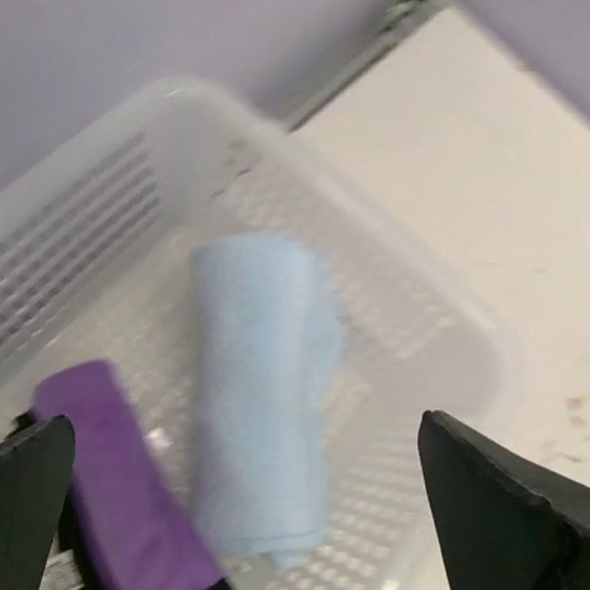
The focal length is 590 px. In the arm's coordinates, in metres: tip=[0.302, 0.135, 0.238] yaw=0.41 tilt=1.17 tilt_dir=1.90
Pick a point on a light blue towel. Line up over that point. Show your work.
Light blue towel: pixel (273, 327)
Spot straight below the gripper: (193, 476)
Offset right in the image ≈ 0.036 m
Offset up in the image ≈ 0.075 m
Image right, in the arm's axes = (cos(yaw), sin(yaw)) = (cos(0.41), sin(0.41)) = (0.917, 0.399)
Image up, in the arm's axes = (-sin(yaw), cos(yaw)) = (-0.399, 0.917)
Move = offset right * image right + offset up * image up = 0.036 * (0.917, 0.399) + 0.075 * (-0.399, 0.917) = (0.003, 0.083) m
Target = tip + move = (0.302, 0.135) + (0.003, 0.083) = (0.305, 0.218) m
Distance to move = sqrt(0.003^2 + 0.083^2) = 0.083 m
Lined up already (within 0.02 m)? 0.083 >= 0.02, so no
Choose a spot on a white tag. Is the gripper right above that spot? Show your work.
White tag: pixel (61, 577)
Spot straight below the gripper: (193, 476)
Offset right in the image ≈ -0.066 m
Offset up in the image ≈ -0.053 m
Image right, in the arm's axes = (cos(yaw), sin(yaw)) = (cos(0.41), sin(0.41)) = (0.917, 0.399)
Image up, in the arm's axes = (-sin(yaw), cos(yaw)) = (-0.399, 0.917)
Move = offset right * image right + offset up * image up = -0.066 * (0.917, 0.399) + (-0.053) * (-0.399, 0.917) = (-0.039, -0.075) m
Target = tip + move = (0.302, 0.135) + (-0.039, -0.075) = (0.263, 0.060) m
Distance to move = sqrt((-0.039)^2 + (-0.075)^2) = 0.085 m
Lined up (within 0.02 m)? 0.085 >= 0.02, so no
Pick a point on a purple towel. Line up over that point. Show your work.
Purple towel: pixel (152, 562)
Spot straight below the gripper: (193, 476)
Offset right in the image ≈ -0.019 m
Offset up in the image ≈ -0.043 m
Image right, in the arm's axes = (cos(yaw), sin(yaw)) = (cos(0.41), sin(0.41)) = (0.917, 0.399)
Image up, in the arm's axes = (-sin(yaw), cos(yaw)) = (-0.399, 0.917)
Move = offset right * image right + offset up * image up = -0.019 * (0.917, 0.399) + (-0.043) * (-0.399, 0.917) = (0.000, -0.047) m
Target = tip + move = (0.302, 0.135) + (0.000, -0.047) = (0.302, 0.088) m
Distance to move = sqrt(0.000^2 + (-0.047)^2) = 0.047 m
Lined up already (within 0.02 m)? 0.047 >= 0.02, so no
